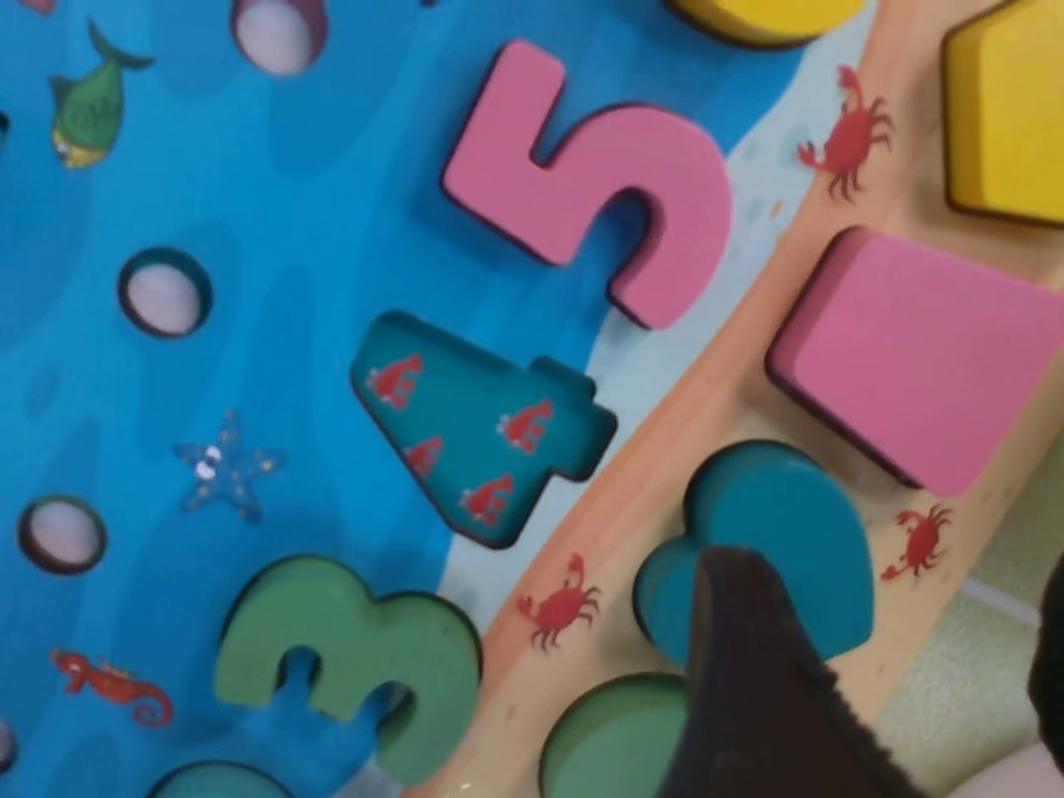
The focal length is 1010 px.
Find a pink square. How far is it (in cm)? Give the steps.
Location: (918, 348)
Edges: (810, 284), (1021, 407)
Size in the image = sqrt((1021 - 810)**2 + (407 - 284)**2) = 244 px
Actual size ~ 3.5 cm
Distance = focal length * actual size / size in the image = 1010 * 3.5 / 244 = 14.5 cm
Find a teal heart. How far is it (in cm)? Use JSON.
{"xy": [758, 497], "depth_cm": 14.3}
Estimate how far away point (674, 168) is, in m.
0.131
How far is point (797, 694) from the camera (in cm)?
7.9
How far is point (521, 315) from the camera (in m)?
0.141
